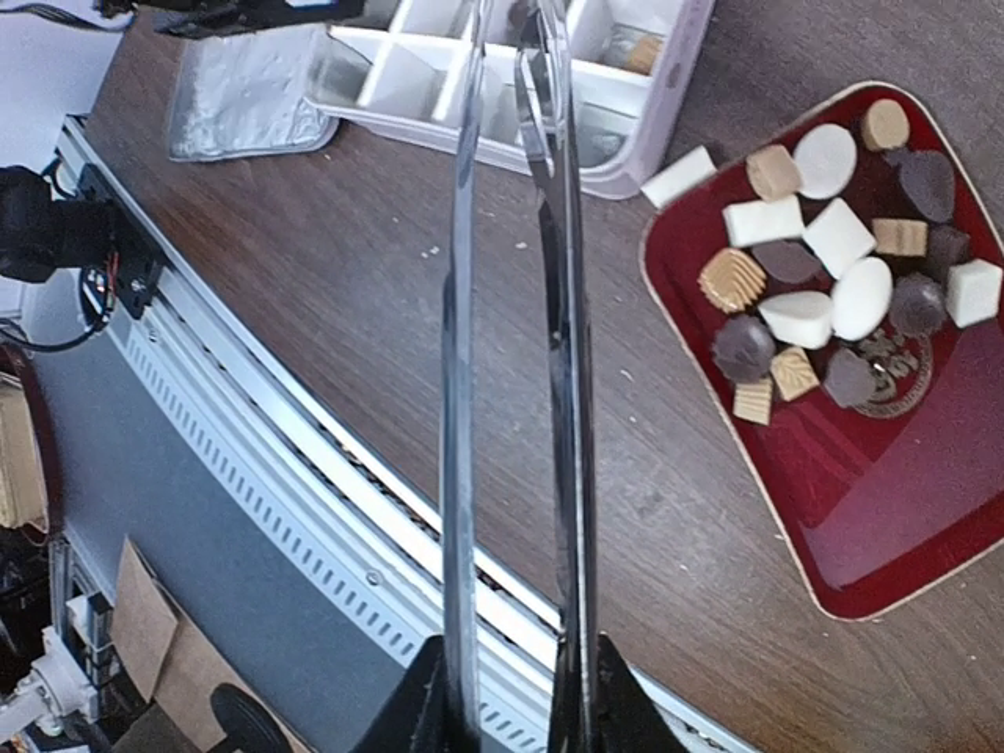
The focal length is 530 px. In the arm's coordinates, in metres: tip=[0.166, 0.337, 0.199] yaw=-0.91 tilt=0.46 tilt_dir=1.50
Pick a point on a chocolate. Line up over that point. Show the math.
Chocolate: pixel (744, 349)
Spot straight below the gripper: (644, 438)
Gap right in the image ≈ 0.049 m
Gap up in the image ≈ 0.048 m
Image right, in the arm's axes = (cos(yaw), sin(yaw)) = (cos(-0.91), sin(-0.91)) = (0.614, -0.790)
Image up, in the arm's axes = (-sin(yaw), cos(yaw)) = (0.790, 0.614)
Move = gap right × image right + gap up × image up = 0.049 × (0.614, -0.790) + 0.048 × (0.790, 0.614) = (0.068, -0.009) m
Target = tip + move = (0.166, 0.337) + (0.068, -0.009) = (0.234, 0.328) m
Length of the move = √(0.068² + (-0.009)²) = 0.069 m
Already lined up (within 0.02 m)? 0.069 ≥ 0.02, so no
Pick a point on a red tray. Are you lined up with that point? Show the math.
Red tray: pixel (883, 498)
Spot straight below the gripper: (644, 438)
Gap right in the image ≈ 0.133 m
Gap up in the image ≈ -0.029 m
Image right, in the arm's axes = (cos(yaw), sin(yaw)) = (cos(-0.91), sin(-0.91)) = (0.614, -0.790)
Image up, in the arm's axes = (-sin(yaw), cos(yaw)) = (0.790, 0.614)
Move = gap right × image right + gap up × image up = 0.133 × (0.614, -0.790) + (-0.029) × (0.790, 0.614) = (0.059, -0.123) m
Target = tip + move = (0.166, 0.337) + (0.059, -0.123) = (0.225, 0.214) m
Length of the move = √(0.059² + (-0.123)²) = 0.136 m
Lined up (within 0.02 m)? 0.136 ≥ 0.02, so no
